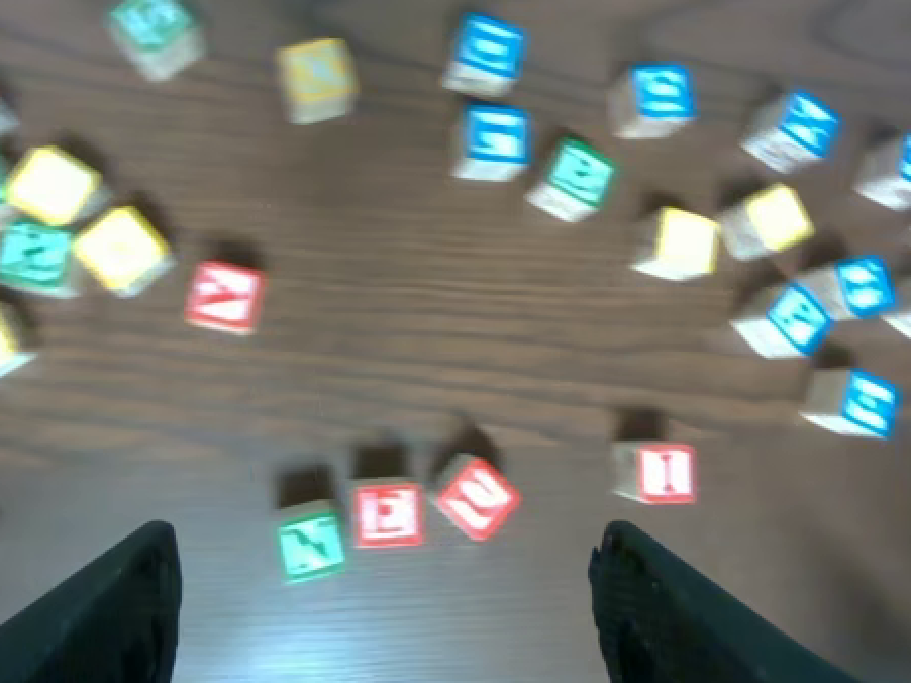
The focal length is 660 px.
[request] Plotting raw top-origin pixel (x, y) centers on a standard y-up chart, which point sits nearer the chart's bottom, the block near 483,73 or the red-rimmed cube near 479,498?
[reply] the block
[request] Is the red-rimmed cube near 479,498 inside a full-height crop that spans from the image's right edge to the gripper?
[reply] yes
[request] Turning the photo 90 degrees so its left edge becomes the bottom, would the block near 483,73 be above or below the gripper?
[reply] above
